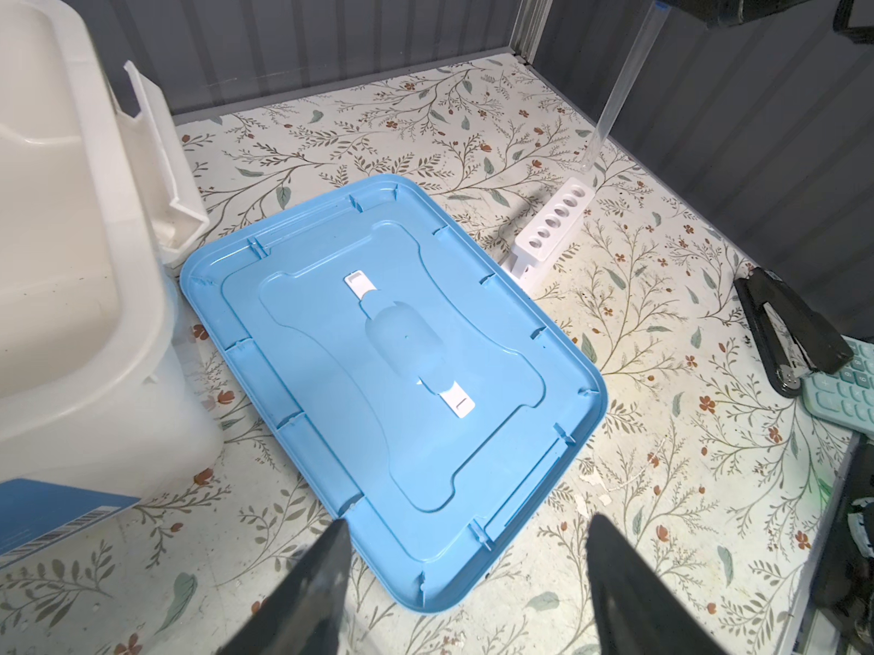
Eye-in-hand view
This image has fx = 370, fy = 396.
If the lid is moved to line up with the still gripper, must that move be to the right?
Yes

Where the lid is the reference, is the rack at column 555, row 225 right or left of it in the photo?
Right

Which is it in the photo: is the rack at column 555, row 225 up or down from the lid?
Up

